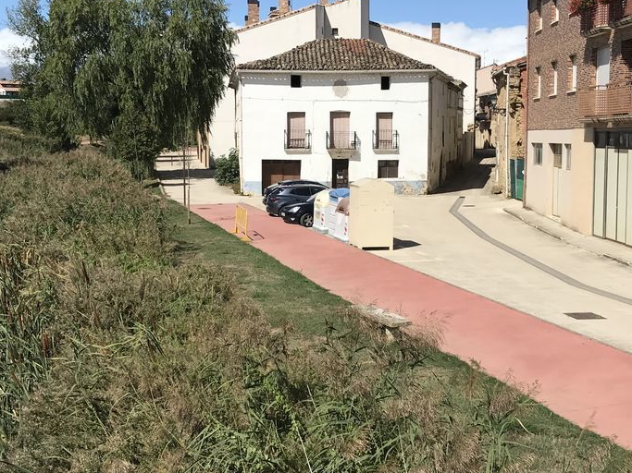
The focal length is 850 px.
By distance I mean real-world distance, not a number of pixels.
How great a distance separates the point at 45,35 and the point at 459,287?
30.5 m

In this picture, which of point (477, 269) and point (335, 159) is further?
point (335, 159)

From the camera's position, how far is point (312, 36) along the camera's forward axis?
4552cm

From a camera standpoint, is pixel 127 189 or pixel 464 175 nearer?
pixel 127 189

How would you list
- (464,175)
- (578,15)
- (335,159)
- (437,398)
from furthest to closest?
(464,175) > (335,159) > (578,15) > (437,398)

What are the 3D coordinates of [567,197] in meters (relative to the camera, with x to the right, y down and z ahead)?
(7.74, -1.21, 25.77)

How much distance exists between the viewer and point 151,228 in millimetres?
15661

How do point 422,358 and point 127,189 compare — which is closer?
point 422,358

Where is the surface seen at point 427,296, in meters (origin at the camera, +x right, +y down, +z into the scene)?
(1.99, 1.06, 15.00)

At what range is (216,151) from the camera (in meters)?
48.6

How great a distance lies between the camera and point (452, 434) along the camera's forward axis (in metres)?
4.33

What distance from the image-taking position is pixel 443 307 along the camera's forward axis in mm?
13967

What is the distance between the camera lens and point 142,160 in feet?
93.6

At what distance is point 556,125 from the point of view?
27.1 m

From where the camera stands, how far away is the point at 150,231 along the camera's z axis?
15.2 meters

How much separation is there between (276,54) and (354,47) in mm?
5685

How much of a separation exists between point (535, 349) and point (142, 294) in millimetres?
5219

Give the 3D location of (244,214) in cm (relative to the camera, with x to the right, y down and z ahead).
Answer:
(-199, -62, 2415)

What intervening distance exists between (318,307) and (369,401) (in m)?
8.43

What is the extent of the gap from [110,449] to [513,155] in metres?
31.2

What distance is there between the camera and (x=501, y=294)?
15456mm

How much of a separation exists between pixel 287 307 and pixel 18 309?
4.78m

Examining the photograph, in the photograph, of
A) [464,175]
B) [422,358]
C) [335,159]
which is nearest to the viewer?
[422,358]
